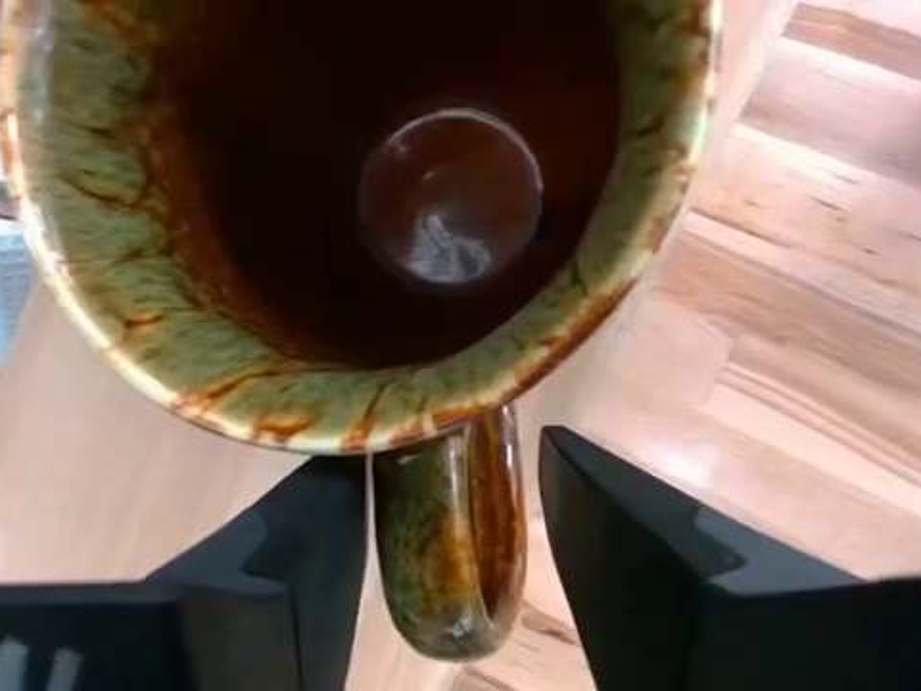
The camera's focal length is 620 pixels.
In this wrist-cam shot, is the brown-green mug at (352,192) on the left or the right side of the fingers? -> Horizontally, the brown-green mug at (352,192) is offset from the gripper to the left.
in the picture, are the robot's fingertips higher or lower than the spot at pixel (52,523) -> The robot's fingertips are higher in the picture.
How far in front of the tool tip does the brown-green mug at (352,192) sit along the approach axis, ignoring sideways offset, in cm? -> The brown-green mug at (352,192) lies ahead of the gripper tips, along the gripper axis, by 4.9 cm.
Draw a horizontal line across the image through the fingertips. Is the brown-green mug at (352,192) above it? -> Yes.
